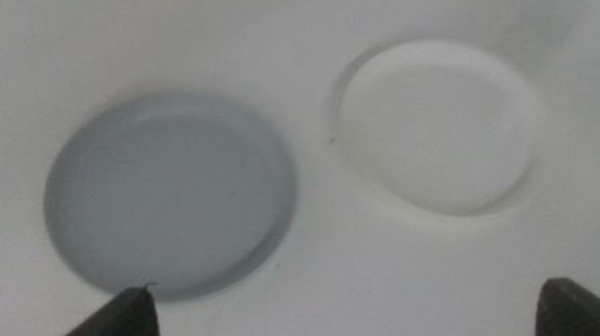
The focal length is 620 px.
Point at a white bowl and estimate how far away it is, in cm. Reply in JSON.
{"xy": [442, 126], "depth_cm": 56.1}
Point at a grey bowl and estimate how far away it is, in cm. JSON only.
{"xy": [171, 194], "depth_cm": 49.8}
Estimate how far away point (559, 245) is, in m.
0.512
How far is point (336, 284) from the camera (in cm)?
47.1
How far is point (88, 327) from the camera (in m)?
0.100
